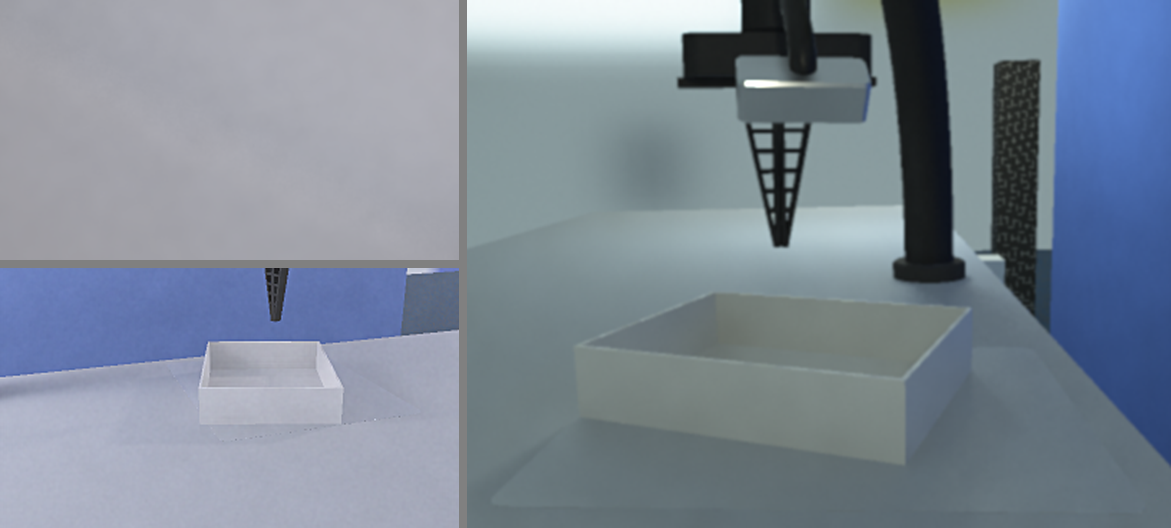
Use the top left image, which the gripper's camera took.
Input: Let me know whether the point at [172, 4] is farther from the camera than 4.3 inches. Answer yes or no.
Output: Yes.
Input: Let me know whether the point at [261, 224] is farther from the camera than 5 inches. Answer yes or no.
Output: Yes.
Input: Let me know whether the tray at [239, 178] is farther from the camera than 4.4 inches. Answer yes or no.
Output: Yes.
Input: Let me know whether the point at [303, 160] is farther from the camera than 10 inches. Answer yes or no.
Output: No.
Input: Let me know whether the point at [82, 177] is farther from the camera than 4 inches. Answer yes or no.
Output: Yes.
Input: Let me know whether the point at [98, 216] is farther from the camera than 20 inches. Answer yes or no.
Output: No.
